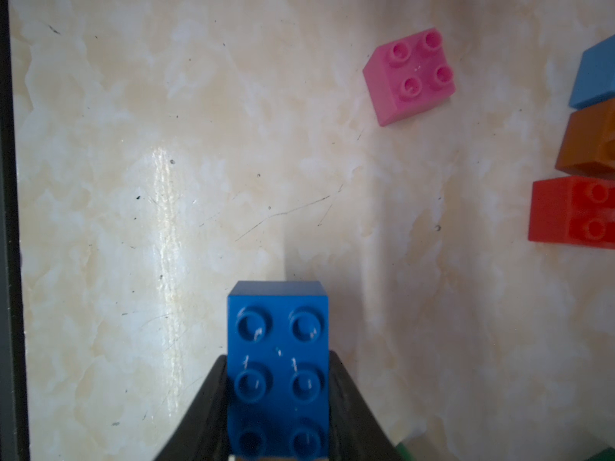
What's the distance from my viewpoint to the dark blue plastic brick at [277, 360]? 8 centimetres
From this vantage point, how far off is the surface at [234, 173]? 14 centimetres
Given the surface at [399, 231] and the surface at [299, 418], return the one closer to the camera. The surface at [299, 418]
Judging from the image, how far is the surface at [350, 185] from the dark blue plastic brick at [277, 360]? 10 centimetres
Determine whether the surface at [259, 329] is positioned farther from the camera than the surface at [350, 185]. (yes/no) No
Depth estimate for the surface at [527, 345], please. 16 centimetres
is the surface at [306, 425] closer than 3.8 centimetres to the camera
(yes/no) No
